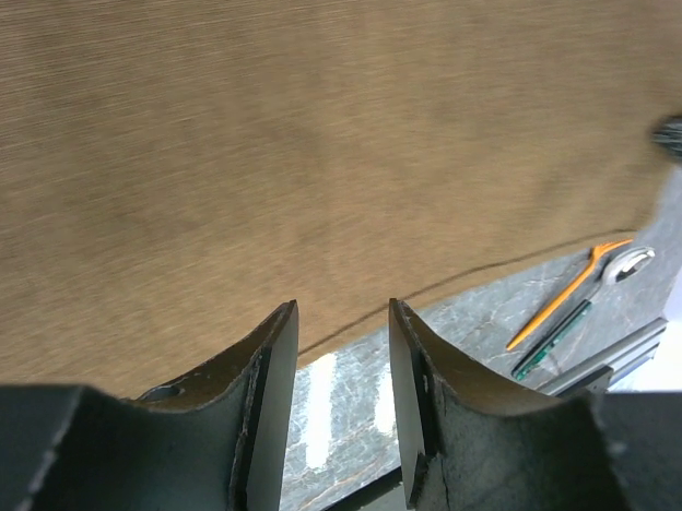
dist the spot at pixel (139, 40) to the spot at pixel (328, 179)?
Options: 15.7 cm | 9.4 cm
9.4 cm
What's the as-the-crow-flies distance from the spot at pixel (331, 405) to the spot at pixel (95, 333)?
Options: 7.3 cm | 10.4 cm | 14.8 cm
14.8 cm
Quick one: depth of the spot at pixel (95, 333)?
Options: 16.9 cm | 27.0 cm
16.9 cm
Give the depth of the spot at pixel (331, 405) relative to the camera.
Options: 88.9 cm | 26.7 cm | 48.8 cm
26.7 cm
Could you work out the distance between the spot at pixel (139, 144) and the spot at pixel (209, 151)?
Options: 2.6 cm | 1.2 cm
2.6 cm
